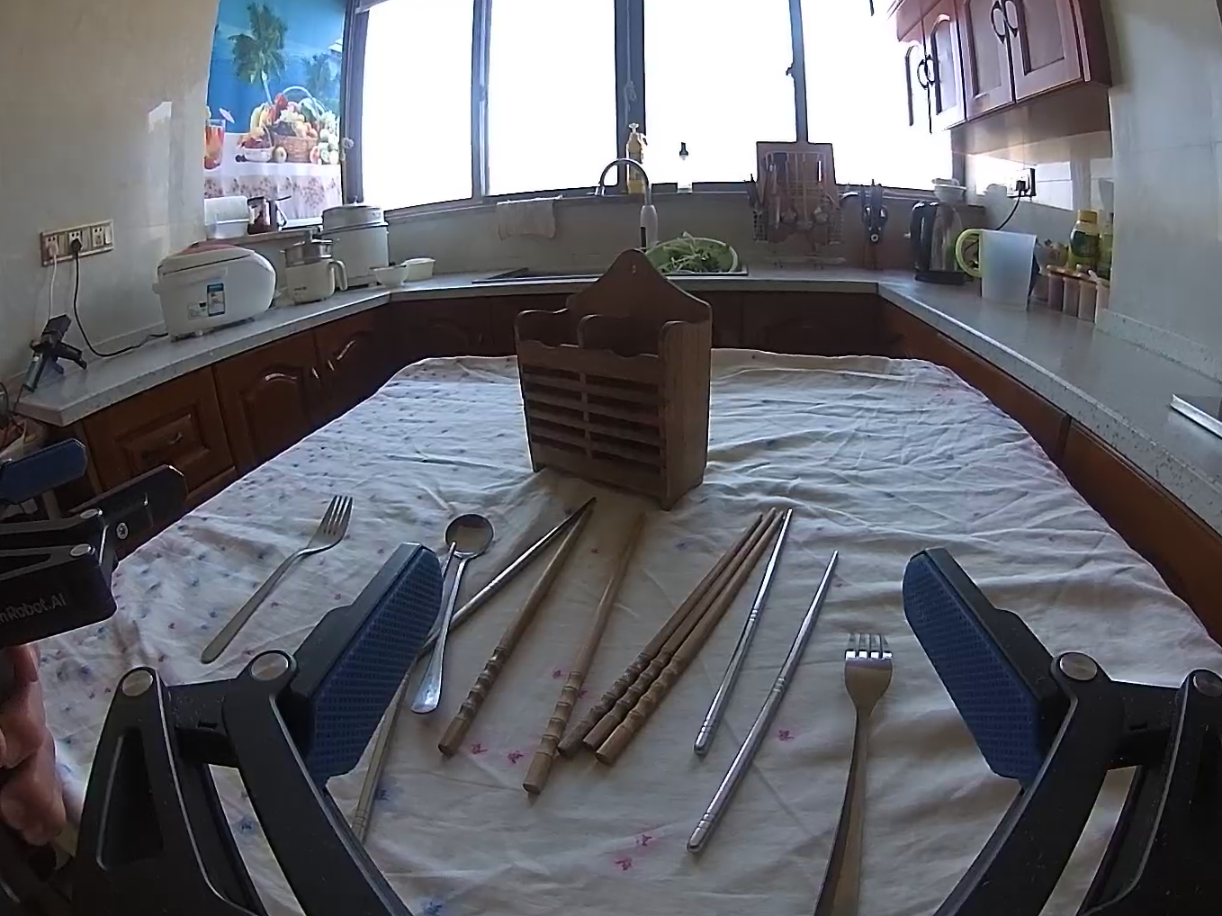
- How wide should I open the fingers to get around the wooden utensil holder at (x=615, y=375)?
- Approximately 16 cm
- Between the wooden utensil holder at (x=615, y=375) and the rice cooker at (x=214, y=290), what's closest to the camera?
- The wooden utensil holder
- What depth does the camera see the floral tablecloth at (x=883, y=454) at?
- Approximately 48 cm
